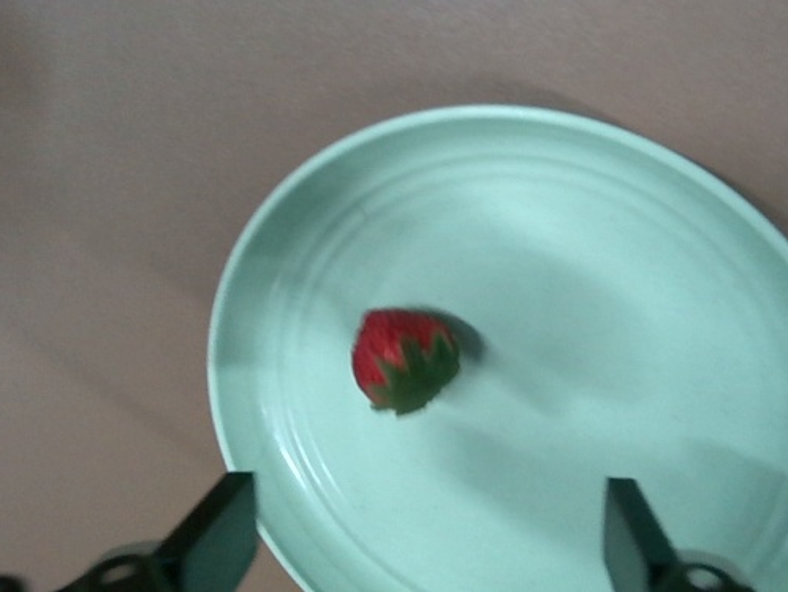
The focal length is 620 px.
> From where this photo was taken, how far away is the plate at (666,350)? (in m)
Maybe 0.18 m.
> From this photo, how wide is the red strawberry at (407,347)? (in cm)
Best guess: 3 cm.
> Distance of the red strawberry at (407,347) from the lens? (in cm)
The depth is 18 cm.
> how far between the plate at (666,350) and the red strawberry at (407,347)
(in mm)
They're about 75 mm apart.
